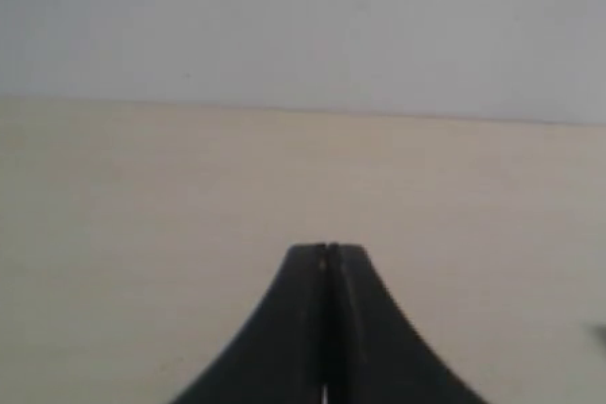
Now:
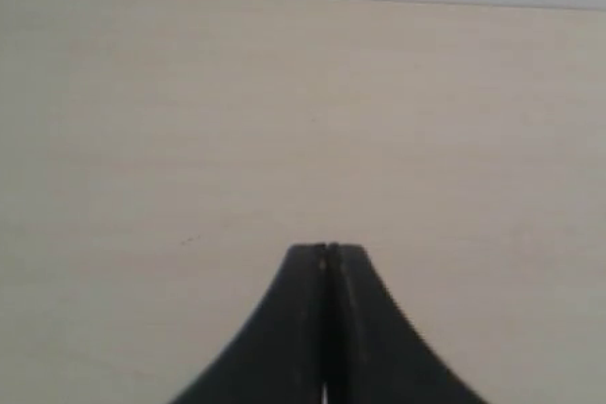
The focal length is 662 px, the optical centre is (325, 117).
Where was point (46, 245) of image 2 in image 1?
[28, 375]
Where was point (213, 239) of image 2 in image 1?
[194, 366]
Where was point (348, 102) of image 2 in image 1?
[328, 218]
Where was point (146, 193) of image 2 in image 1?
[129, 318]
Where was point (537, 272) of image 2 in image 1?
[512, 395]
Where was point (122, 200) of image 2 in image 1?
[104, 326]
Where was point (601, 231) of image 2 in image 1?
[572, 351]
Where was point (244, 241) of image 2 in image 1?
hidden
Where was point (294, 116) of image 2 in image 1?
[275, 234]
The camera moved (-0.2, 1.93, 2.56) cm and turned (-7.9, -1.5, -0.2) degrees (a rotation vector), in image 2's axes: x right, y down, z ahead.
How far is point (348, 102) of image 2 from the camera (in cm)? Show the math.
In image 1: (328, 218)
Lens distortion: small
With the camera's turn undone = (328, 218) rotated by (7.9, 1.5, 0.2) degrees = (345, 126)
Shift in y = 126 - 102 = 24 px
Pixels from centre = 126 - 117 = 9 px
Depth = (focal length * move down - pixels from centre * move ahead) / shift = (662 * 1.93 - 9 * 2.56) / 24 = (1277.66 - 23.04) / 24 = 1254.62 / 24 = 52.3 cm
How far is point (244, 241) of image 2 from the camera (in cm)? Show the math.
In image 1: hidden, so can't triangulate
Depth ~ 38.0 cm
